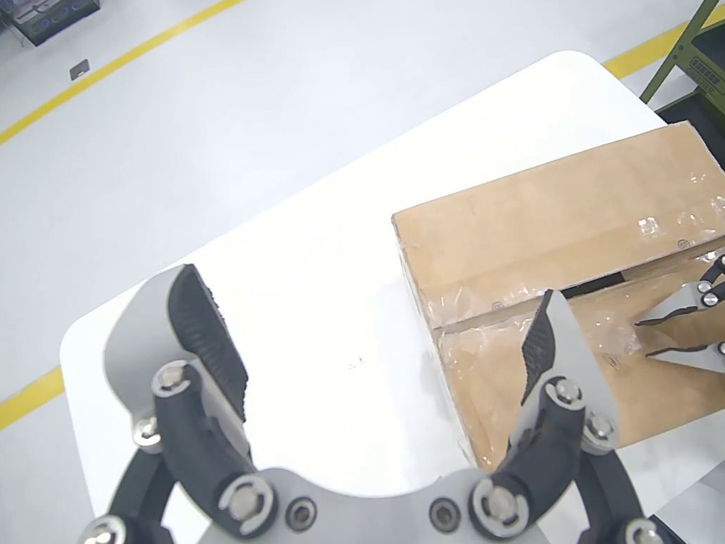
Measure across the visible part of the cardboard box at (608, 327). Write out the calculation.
Physical size ≈ 23.9 cm
Opposite edges: (555, 161), (644, 437)
Apparent size = sqrt((644 - 555)^2 + (437 - 161)^2) = 290 px
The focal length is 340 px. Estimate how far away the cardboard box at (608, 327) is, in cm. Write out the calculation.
Distance = focal length * physical size / apparent size = 340 * 23.9 / 290 = 28.0 cm
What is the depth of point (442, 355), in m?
0.267
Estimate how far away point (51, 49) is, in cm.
176.1
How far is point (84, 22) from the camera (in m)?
1.807
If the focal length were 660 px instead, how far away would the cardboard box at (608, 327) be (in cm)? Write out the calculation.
Distance = focal length * physical size / apparent size = 660 * 23.9 / 290 = 54.4 cm
